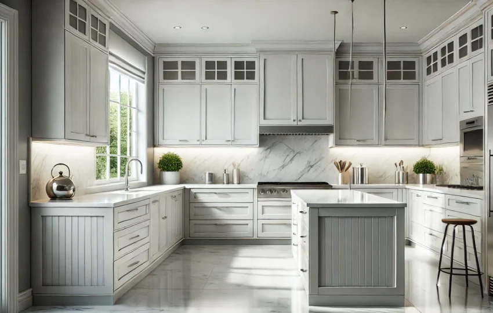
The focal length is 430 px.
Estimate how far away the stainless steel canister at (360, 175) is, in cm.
622.3
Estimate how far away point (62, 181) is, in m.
3.598
